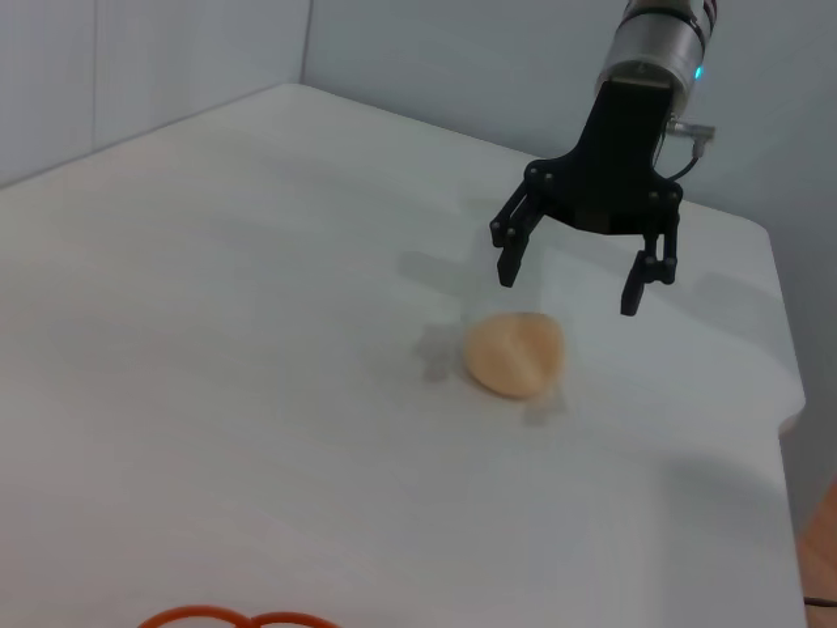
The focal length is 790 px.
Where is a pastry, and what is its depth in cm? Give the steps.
Position in the image: (515, 353)
Opposite edges: (462, 357), (564, 357)
Size in the image = 564 - 462 = 102 px
Actual size ≈ 6.5 cm
Depth = focal length × actual size / size in the image = 790 × 6.5 / 102 = 50.3 cm
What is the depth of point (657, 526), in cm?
42.3
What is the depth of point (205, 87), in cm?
78.4
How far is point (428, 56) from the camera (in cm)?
92.0
